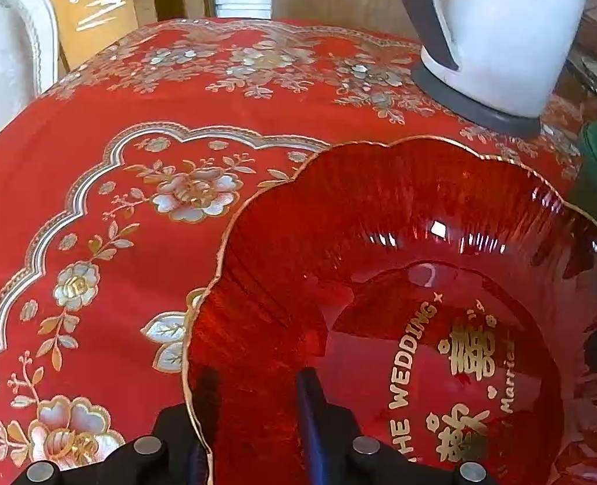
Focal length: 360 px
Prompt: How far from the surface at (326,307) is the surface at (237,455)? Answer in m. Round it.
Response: Best guess: 0.07 meters.

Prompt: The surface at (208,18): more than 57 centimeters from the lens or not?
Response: No.

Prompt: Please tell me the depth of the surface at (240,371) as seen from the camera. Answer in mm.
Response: It's 107 millimeters away.

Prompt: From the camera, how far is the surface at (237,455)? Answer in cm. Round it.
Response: It's roughly 9 centimeters from the lens.

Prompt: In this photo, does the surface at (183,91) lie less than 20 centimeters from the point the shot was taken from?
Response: No.

